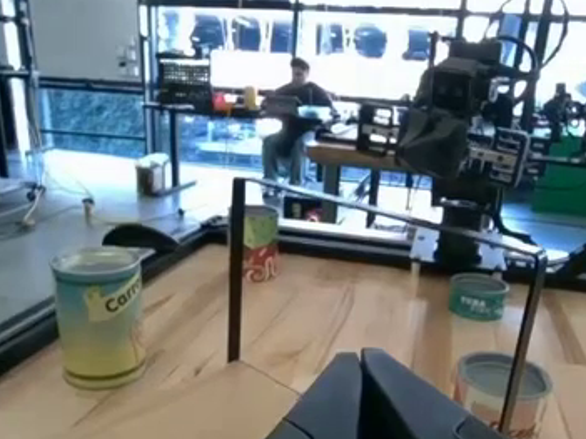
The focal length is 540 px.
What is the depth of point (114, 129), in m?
4.601
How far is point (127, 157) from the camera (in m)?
4.682
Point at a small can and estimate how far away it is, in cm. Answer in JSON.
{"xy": [259, 217], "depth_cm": 63.9}
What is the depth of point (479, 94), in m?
0.557
